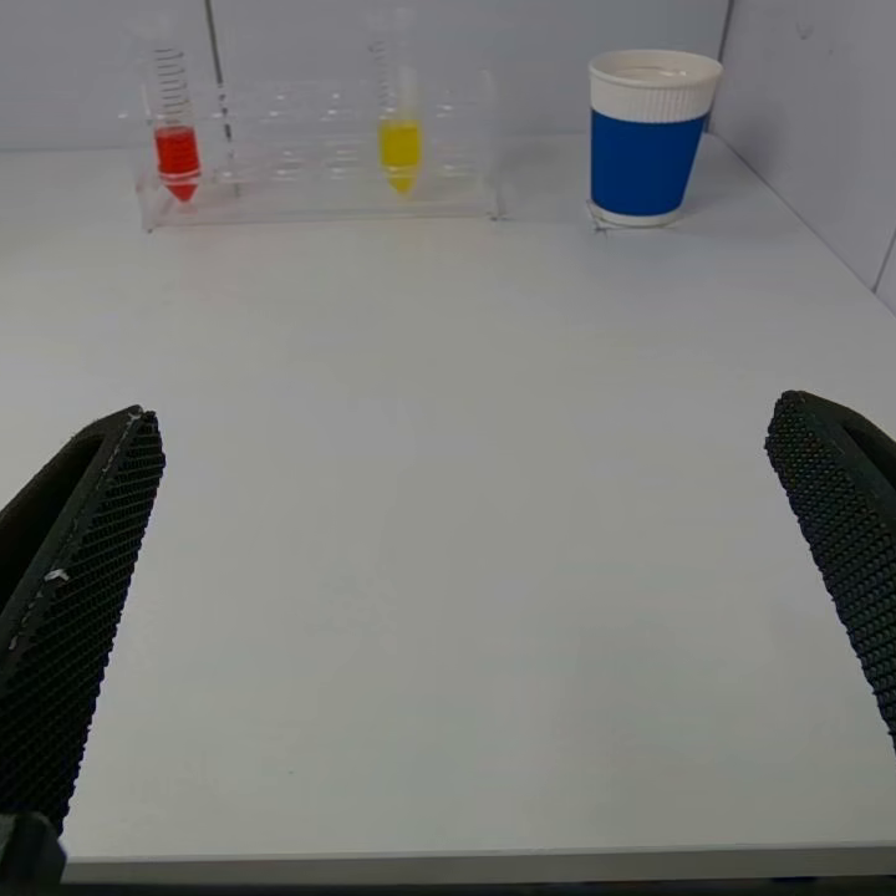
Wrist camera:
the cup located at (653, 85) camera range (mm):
455
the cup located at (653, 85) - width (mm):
63
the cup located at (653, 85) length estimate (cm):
11
